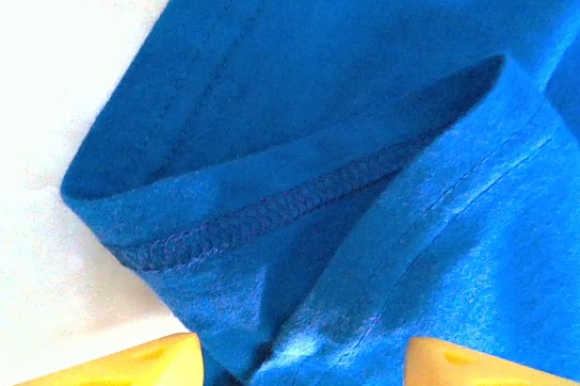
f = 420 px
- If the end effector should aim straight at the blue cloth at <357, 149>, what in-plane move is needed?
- Right 13 millimeters, up 38 millimeters.
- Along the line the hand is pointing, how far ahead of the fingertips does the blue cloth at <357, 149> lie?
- 30 millimeters.
